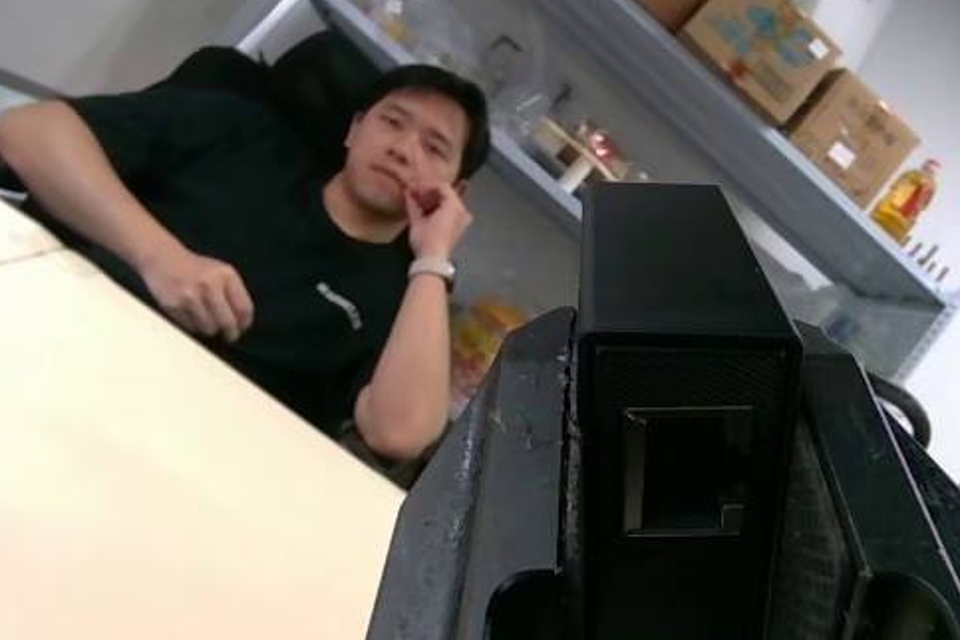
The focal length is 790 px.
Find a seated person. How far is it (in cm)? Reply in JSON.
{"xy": [324, 253], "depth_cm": 109.3}
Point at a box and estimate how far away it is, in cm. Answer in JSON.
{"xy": [686, 295], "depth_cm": 8.0}
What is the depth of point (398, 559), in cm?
6.4
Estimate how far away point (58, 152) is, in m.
0.879
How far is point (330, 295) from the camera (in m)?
1.079
